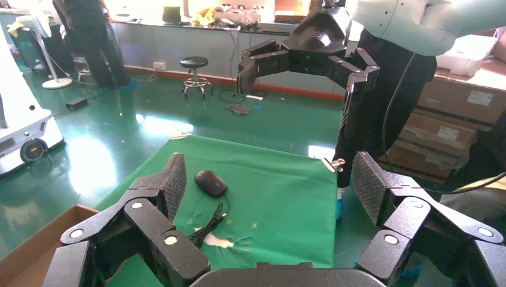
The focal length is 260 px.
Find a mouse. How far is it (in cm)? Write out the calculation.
Location: (211, 183)
Edge pixels: (203, 191), (218, 175)
Apparent size = sqrt((218 - 203)^2 + (191 - 175)^2) = 22 px
Physical size: about 6.0 cm
Distance = focal length * physical size / apparent size = 260 * 6.0 / 22 = 70.9 cm
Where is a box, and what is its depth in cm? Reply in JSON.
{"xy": [25, 264], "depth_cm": 54.4}
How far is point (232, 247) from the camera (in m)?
0.588
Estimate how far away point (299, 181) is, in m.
0.780
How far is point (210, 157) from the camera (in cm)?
85.4
